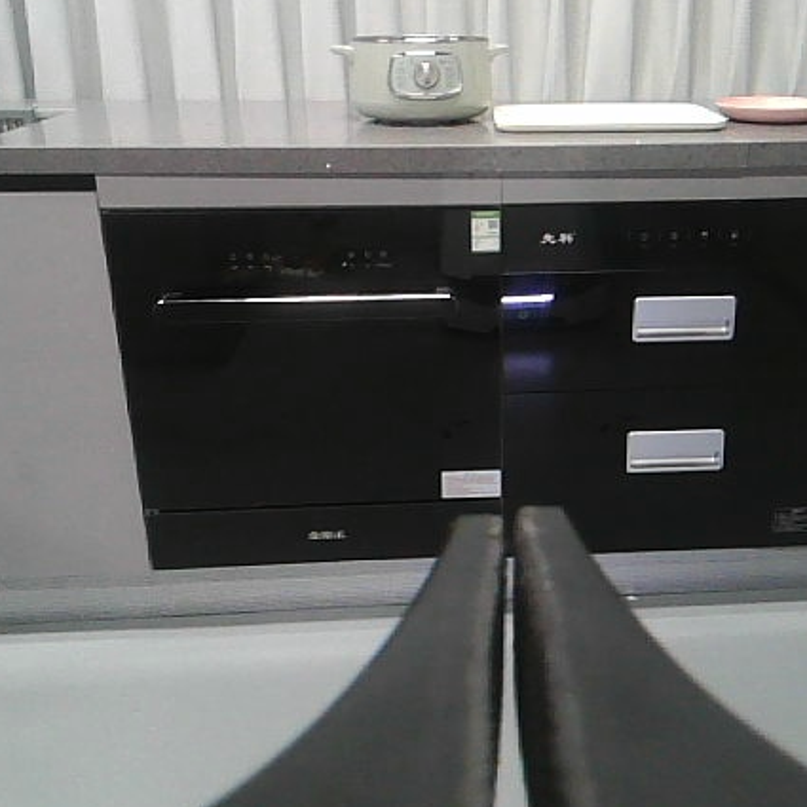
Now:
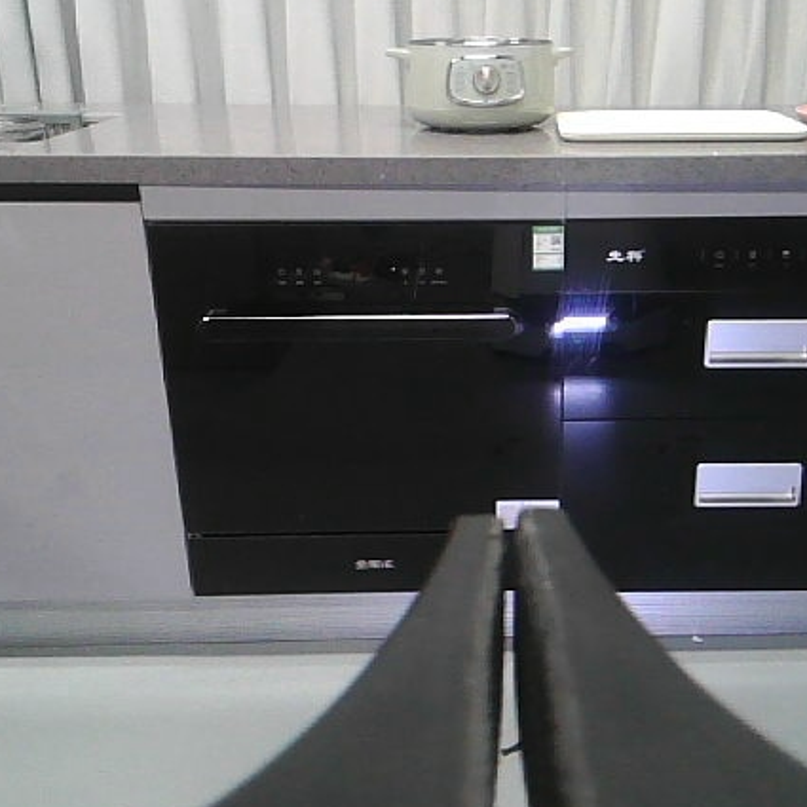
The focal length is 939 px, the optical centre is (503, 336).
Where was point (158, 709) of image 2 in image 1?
[120, 677]
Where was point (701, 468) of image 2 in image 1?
[631, 435]
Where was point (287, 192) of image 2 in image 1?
[238, 181]
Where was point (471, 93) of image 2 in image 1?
[413, 88]
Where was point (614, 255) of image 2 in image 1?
[547, 238]
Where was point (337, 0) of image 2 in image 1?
[282, 0]
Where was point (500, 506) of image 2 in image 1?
[445, 476]
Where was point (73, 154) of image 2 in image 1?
[29, 147]
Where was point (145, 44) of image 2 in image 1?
[94, 41]
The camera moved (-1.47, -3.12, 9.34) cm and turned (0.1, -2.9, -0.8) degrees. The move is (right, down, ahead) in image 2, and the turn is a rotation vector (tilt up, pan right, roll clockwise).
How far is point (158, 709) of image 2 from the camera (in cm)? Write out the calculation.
In image 1: (120, 677)
Lens distortion: small
Without the rotation = (120, 677) rotated by (-0.1, 2.9, 0.8) degrees = (170, 667)
Shift in y = 667 − 709 = -42 px
Pixels from centre = 667 − 336 = 331 px
Depth = (focal length × move down − pixels from centre × move ahead) / shift = (939 × (-3.12) − 331 × 9.34) / (-42) = (-2929.68 − 3091.54) / (-42) = -6021.22 / (-42) = 143.4 cm
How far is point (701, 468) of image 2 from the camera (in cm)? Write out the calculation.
In image 1: (631, 435)
Lens distortion: small
Without the rotation = (631, 435) rotated by (-0.1, 2.9, 0.8) degrees = (678, 440)
Shift in y = 440 − 468 = -28 px
Pixels from centre = 440 − 336 = 104 px
Depth = (focal length × move down − pixels from centre × move ahead) / shift = (939 × (-3.12) − 104 × 9.34) / (-28) = (-2929.68 − 971.36) / (-28) = -3901.04 / (-28) = 139.3 cm
